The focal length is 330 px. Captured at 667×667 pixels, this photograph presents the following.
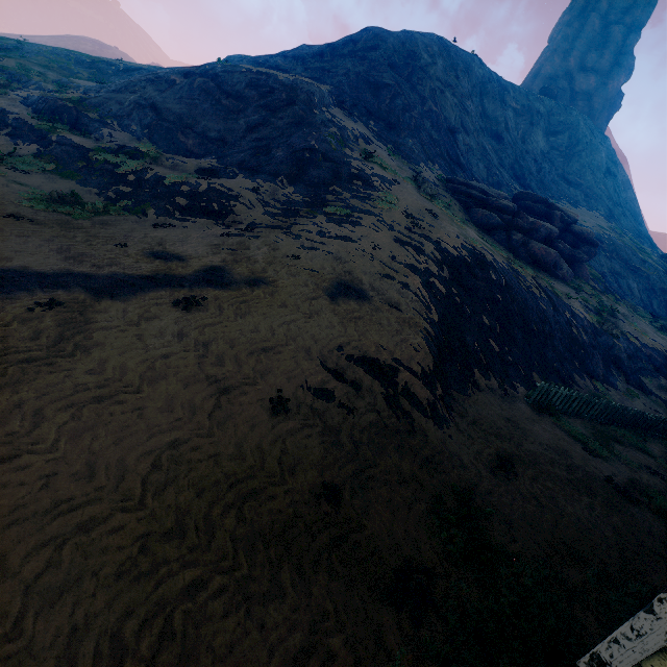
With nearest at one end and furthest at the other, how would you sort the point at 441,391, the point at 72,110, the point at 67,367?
the point at 67,367
the point at 441,391
the point at 72,110

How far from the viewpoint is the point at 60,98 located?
21766 mm

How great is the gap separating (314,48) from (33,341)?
43376 millimetres

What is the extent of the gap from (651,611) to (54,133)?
26.9 metres

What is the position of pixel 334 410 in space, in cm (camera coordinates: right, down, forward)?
(1, 160, 697)

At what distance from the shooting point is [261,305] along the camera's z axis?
8734 millimetres

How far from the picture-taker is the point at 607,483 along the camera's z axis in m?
9.30

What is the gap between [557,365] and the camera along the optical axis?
1630cm

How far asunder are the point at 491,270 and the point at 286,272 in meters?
11.0

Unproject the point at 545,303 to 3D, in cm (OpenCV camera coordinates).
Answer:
(1169, -164, 1838)

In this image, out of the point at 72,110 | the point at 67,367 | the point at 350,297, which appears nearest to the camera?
the point at 67,367

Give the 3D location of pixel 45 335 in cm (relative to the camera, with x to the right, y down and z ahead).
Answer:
(-515, 3, 596)

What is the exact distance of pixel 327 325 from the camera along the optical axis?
8.81m

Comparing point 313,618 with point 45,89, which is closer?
point 313,618

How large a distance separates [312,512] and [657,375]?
25.8 metres

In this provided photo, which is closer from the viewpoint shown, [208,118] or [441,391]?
[441,391]

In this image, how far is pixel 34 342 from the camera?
18.9 ft

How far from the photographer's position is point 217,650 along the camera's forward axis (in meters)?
3.30

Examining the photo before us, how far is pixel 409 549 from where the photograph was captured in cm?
510

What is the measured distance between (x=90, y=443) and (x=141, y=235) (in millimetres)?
9647

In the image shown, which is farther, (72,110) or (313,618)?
(72,110)

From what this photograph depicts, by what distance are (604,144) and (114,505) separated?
82435 millimetres

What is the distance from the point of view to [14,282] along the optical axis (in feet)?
23.5
